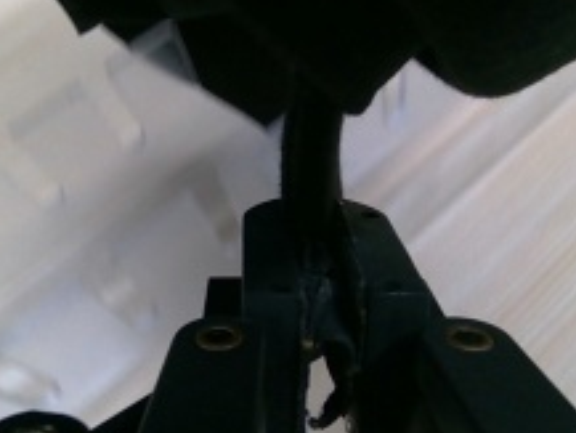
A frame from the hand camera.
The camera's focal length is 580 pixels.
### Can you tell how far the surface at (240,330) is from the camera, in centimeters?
Maybe 7.4 centimeters.

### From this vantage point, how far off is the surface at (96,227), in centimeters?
Maybe 23.6 centimeters.

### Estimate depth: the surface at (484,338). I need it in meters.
Somewhere near 0.075 meters.

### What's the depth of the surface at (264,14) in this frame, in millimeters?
About 60 millimeters.

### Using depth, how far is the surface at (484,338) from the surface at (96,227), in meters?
Roughly 0.192 meters.

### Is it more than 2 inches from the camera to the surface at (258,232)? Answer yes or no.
yes

